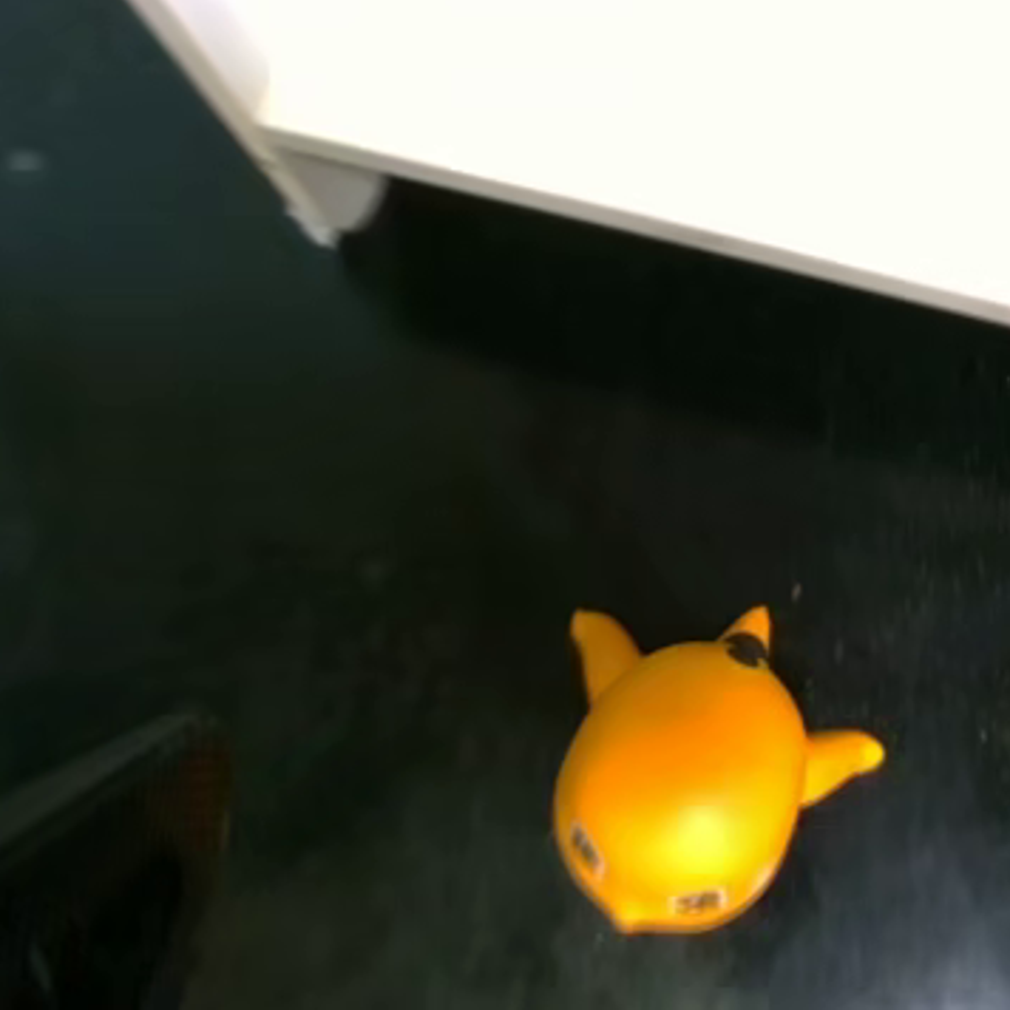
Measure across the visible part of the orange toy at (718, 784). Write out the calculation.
True size ≈ 6.5 cm
Edge pixels: (716, 643), (721, 924)
Size in the image = √((721 - 716)² + (924 - 643)²) = 281 px
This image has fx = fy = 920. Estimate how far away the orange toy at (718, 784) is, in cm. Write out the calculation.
Distance from the camera = focal length · true size / size in the image = 920 · 6.5 / 281 = 21.3 cm
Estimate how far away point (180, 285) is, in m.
0.415
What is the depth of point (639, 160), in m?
0.298
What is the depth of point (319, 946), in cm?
32.7
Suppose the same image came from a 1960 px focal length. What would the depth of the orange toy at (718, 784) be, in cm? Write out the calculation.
Distance from the camera = focal length · true size / size in the image = 1960 · 6.5 / 281 = 45.3 cm
